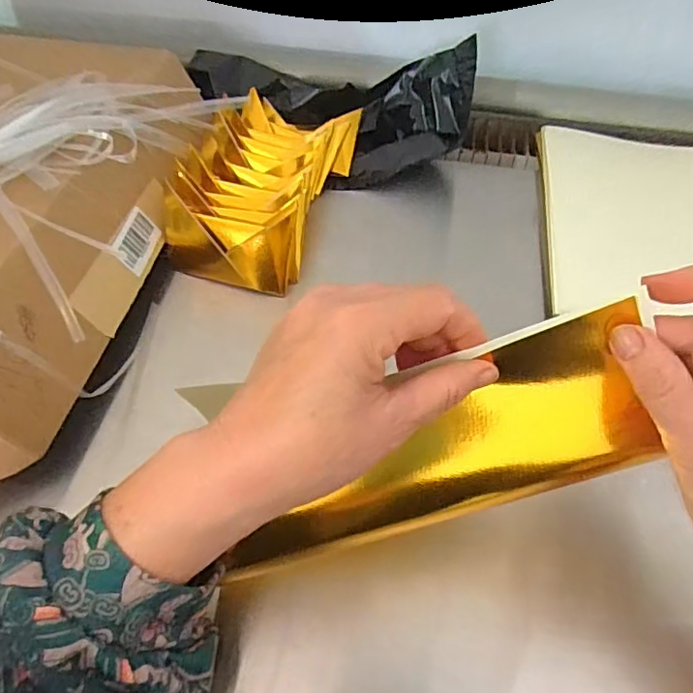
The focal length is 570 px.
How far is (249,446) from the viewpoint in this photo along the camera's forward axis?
0.750ft

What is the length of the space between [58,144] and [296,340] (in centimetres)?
28.7

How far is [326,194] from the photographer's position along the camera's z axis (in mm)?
531

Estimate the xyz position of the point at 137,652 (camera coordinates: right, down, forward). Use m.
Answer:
(-0.085, 0.125, 0.234)

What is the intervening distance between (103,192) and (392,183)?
0.853ft

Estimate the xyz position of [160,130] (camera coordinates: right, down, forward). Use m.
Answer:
(-0.146, -0.169, 0.448)

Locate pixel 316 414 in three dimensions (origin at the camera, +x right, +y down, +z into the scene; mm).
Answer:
(-11, 26, 223)

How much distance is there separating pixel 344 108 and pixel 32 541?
0.449 metres

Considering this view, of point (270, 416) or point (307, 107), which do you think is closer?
point (270, 416)

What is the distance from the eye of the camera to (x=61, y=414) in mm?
353

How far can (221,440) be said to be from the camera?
0.235 m

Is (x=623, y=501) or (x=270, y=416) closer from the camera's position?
(x=270, y=416)

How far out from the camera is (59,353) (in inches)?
14.01

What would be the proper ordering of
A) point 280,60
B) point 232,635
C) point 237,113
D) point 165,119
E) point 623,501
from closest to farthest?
point 232,635, point 623,501, point 165,119, point 237,113, point 280,60

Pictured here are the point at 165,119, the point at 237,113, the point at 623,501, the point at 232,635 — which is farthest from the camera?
the point at 237,113

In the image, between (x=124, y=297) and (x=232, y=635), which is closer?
(x=232, y=635)

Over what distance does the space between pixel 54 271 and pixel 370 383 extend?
240 mm

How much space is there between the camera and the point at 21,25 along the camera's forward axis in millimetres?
643

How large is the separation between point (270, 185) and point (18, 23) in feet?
1.320

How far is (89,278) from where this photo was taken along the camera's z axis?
38.5 centimetres

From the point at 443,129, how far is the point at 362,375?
38.4 cm

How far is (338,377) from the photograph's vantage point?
223 mm

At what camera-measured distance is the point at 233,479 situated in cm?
22.6
